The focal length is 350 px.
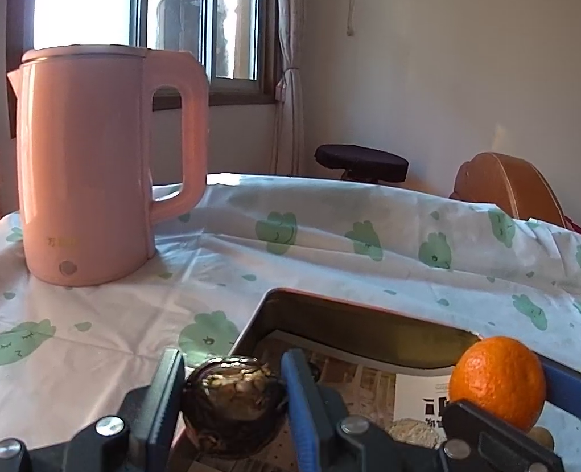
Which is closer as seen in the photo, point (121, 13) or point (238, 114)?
point (121, 13)

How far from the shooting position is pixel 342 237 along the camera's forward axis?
37.2 cm

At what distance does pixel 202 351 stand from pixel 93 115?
0.206 meters

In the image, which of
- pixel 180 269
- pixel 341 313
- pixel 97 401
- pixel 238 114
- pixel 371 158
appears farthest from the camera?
pixel 371 158

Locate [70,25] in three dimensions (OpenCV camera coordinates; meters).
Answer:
(-0.712, -0.769, 0.868)

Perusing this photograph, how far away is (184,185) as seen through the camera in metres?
0.326

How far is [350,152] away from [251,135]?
2.062ft

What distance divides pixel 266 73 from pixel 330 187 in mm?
2025

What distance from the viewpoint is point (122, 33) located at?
3.629 feet

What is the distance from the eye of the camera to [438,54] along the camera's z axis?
2.067 m

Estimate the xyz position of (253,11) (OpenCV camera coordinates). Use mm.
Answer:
(-174, -1479, 1930)

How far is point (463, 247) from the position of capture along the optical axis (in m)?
0.391

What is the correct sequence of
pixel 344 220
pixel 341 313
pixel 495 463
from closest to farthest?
pixel 495 463 < pixel 341 313 < pixel 344 220

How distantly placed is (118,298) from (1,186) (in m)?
0.782

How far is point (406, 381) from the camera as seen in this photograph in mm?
213

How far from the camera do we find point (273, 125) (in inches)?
91.63

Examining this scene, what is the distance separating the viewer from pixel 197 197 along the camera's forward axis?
0.333 metres

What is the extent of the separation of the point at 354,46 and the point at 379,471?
8.714 feet

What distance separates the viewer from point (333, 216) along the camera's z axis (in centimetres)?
39.7

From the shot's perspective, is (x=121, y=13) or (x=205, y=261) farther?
(x=121, y=13)

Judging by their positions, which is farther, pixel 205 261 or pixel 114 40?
pixel 114 40

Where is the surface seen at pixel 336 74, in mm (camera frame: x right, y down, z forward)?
(372, -1180, 2357)

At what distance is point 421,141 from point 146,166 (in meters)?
2.383
